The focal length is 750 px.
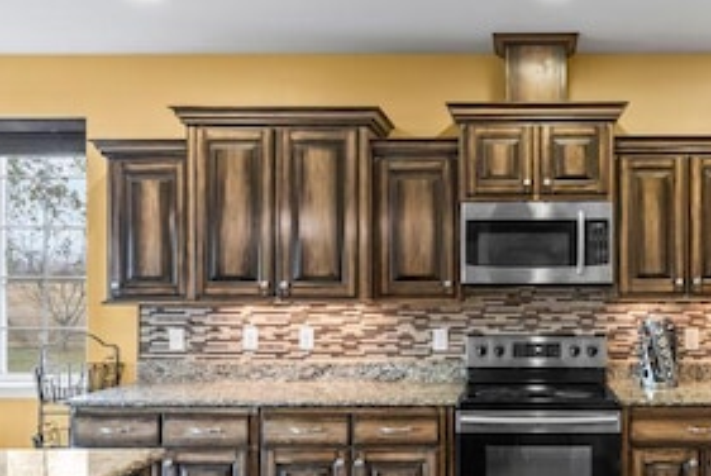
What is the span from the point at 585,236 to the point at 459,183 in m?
0.69

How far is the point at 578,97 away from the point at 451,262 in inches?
46.8

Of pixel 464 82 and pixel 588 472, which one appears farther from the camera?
pixel 464 82

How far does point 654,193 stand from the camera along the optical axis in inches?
142

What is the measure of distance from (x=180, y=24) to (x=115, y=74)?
0.76 m

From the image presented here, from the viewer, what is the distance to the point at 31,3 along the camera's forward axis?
3.82 m

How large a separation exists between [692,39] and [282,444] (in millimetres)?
2880

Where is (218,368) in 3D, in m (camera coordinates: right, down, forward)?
(-0.70, 0.72, 4.30)

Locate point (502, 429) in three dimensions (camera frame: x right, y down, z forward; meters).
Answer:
(0.68, 0.88, 3.33)

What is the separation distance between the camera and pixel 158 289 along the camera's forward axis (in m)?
4.10

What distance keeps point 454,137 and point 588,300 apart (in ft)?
3.64

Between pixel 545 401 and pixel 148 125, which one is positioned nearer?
pixel 545 401

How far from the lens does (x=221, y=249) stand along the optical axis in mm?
4015

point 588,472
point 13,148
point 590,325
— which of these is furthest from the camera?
point 13,148

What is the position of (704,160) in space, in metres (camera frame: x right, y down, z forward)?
(1.78, -0.40, 3.55)

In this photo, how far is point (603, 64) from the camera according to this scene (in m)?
3.99

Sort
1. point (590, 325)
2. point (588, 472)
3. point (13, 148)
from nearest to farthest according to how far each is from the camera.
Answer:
point (588, 472)
point (590, 325)
point (13, 148)

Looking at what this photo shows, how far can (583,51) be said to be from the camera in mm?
3971

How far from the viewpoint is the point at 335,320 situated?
419 cm

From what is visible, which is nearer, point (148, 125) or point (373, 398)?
point (373, 398)

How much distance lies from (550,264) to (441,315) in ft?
2.45

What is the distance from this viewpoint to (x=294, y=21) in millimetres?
3820

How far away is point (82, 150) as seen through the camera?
4598 mm
